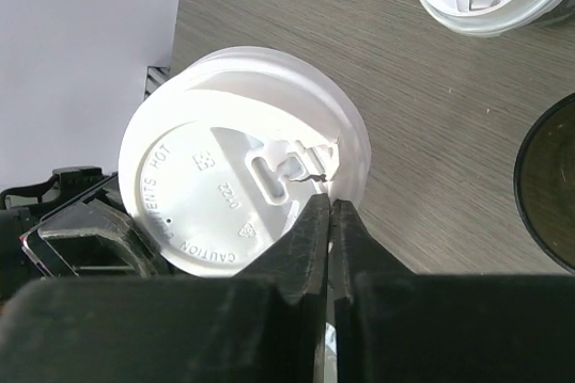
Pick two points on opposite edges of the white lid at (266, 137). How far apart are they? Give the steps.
Actual size ≈ 8.7 cm
Edge pixels: (131, 215), (344, 94)
Apparent size = √((344 - 131)² + (215 - 94)²) = 245 px
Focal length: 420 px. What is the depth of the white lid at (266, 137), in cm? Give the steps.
Depth = focal length · actual size / apparent size = 420 · 8.7 / 245 = 14.9 cm
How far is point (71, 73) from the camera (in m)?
0.636
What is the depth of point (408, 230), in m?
0.364
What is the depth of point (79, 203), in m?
0.193
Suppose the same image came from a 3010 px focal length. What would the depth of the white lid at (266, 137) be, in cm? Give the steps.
Depth = focal length · actual size / apparent size = 3010 · 8.7 / 245 = 106.9 cm
